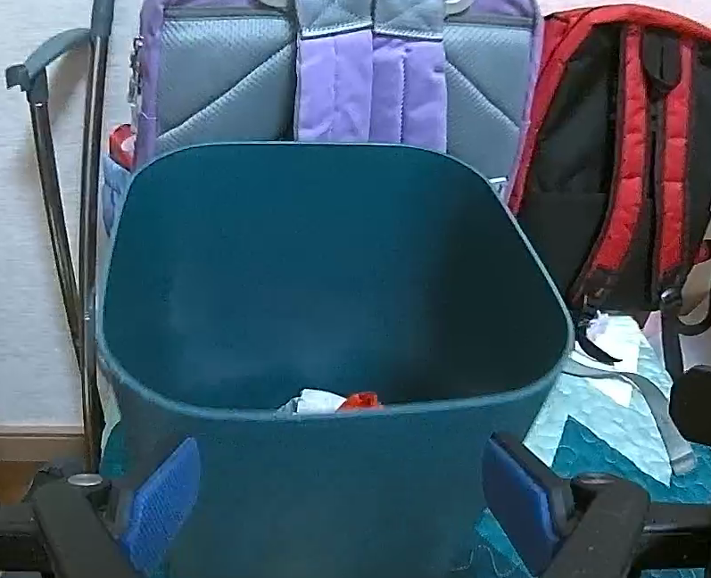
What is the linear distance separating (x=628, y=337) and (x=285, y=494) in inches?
23.02

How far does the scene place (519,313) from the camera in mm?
372

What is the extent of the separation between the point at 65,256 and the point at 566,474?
555 millimetres

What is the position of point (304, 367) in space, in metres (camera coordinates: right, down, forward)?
(-0.041, 0.064, 0.543)

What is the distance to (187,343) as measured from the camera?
479 millimetres

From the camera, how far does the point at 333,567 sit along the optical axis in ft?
1.215

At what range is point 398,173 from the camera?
1.488 feet

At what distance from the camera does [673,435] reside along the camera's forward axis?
644 mm

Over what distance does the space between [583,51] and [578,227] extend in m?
0.187

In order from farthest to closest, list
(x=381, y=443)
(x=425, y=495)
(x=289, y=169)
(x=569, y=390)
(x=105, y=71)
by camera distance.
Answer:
(x=569, y=390) → (x=105, y=71) → (x=289, y=169) → (x=425, y=495) → (x=381, y=443)

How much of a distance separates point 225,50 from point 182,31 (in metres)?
0.032

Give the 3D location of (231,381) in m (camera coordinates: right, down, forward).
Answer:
(-0.099, 0.074, 0.525)

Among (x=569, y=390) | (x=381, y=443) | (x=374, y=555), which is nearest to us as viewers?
(x=381, y=443)

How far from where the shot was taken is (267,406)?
55.6 centimetres

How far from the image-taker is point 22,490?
92.5 centimetres

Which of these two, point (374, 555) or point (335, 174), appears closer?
point (374, 555)

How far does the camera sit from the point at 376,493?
12.28 inches

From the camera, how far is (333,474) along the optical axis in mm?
291

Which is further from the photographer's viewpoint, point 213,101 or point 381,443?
point 213,101

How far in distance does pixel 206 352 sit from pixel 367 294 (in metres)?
0.130

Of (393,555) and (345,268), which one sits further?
(345,268)

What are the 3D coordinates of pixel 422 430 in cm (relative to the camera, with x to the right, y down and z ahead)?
(2.8, 6.0, 27.8)

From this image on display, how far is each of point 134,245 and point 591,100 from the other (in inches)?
19.36
